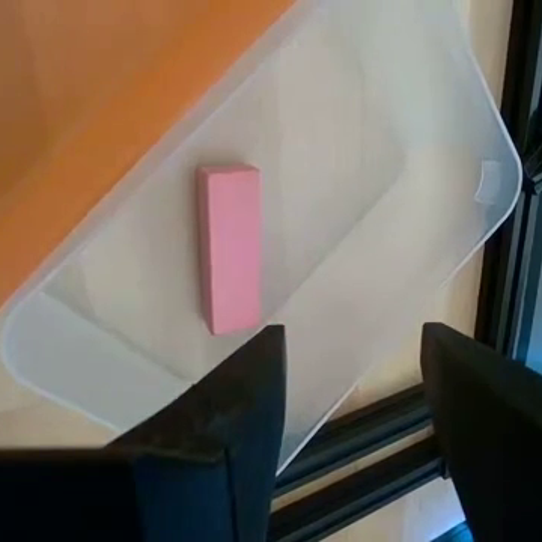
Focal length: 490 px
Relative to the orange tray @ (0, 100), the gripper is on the right.
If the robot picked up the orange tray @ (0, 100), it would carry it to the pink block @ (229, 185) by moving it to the right in the frame.
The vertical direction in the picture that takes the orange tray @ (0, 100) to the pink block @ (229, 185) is down.
